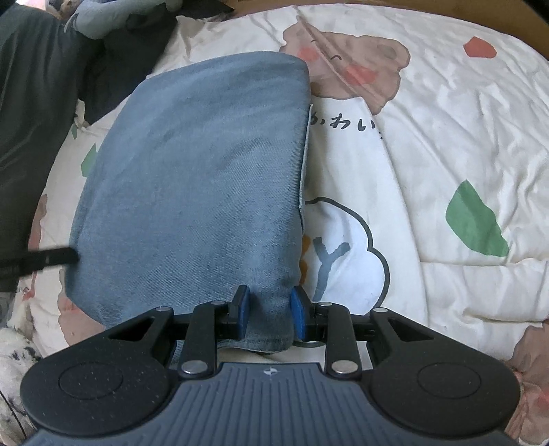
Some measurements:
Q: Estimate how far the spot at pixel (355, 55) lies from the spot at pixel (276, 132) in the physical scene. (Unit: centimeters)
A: Somewhere around 18.4 centimeters.
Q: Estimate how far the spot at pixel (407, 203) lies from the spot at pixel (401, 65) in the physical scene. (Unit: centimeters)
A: Somewhere around 18.6 centimeters.
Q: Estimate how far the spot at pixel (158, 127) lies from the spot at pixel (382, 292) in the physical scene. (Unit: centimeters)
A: Somewhere around 23.7 centimeters.
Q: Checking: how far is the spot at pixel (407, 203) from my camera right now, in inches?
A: The spot at pixel (407, 203) sits about 7.5 inches away.
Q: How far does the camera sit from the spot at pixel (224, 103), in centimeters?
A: The depth is 20.9 centimeters.
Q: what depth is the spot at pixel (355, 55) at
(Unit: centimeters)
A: The spot at pixel (355, 55) sits about 24.9 centimeters away.
